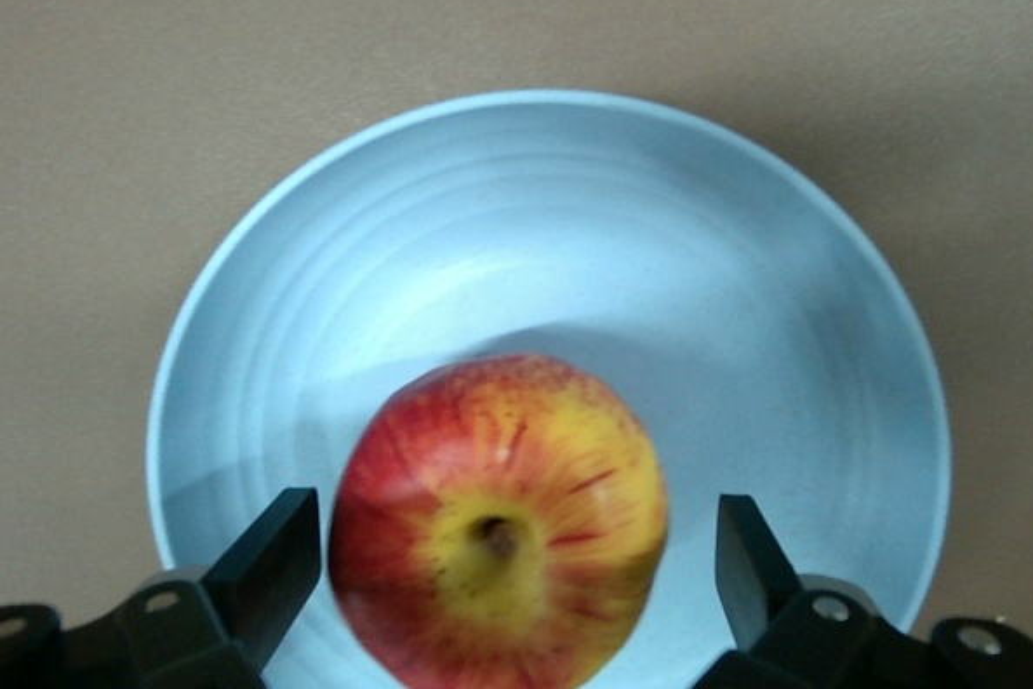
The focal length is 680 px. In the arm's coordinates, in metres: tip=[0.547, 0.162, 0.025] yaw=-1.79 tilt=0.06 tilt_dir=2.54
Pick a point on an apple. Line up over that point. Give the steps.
Apple: pixel (499, 515)
Going straight down, the gripper lands at: (519, 534)
Gap right in the picture ≈ -0.001 m
Gap up in the picture ≈ 0.020 m
Picture right, in the arm's axes = (cos(yaw), sin(yaw)) = (cos(-1.79), sin(-1.79)) = (-0.217, -0.976)
Picture up, in the arm's axes = (-sin(yaw), cos(yaw)) = (0.976, -0.217)
Move = gap right * picture right + gap up * picture up = -0.001 * (-0.217, -0.976) + 0.020 * (0.976, -0.217) = (0.020, -0.003) m
Target = tip + move = (0.547, 0.162) + (0.020, -0.003) = (0.567, 0.159) m
Distance to move = sqrt(0.020^2 + (-0.003)^2) = 0.02022 m
Lined up before the move (within 0.02 m)? 0.02022 >= 0.02, so no
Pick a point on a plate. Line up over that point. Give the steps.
Plate: pixel (616, 235)
Going straight down, the gripper lands at: (519, 534)
Gap right in the picture ≈ 0.025 m
Gap up in the picture ≈ 0.070 m
Picture right, in the arm's axes = (cos(yaw), sin(yaw)) = (cos(-1.79), sin(-1.79)) = (-0.217, -0.976)
Picture up, in the arm's axes = (-sin(yaw), cos(yaw)) = (0.976, -0.217)
Move = gap right * picture right + gap up * picture up = 0.025 * (-0.217, -0.976) + 0.070 * (0.976, -0.217) = (0.063, -0.040) m
Target = tip + move = (0.547, 0.162) + (0.063, -0.040) = (0.610, 0.122) m
Distance to move = sqrt(0.063^2 + (-0.040)^2) = 0.075 m
Lined up before the move (within 0.02 m)? 0.075 >= 0.02, so no
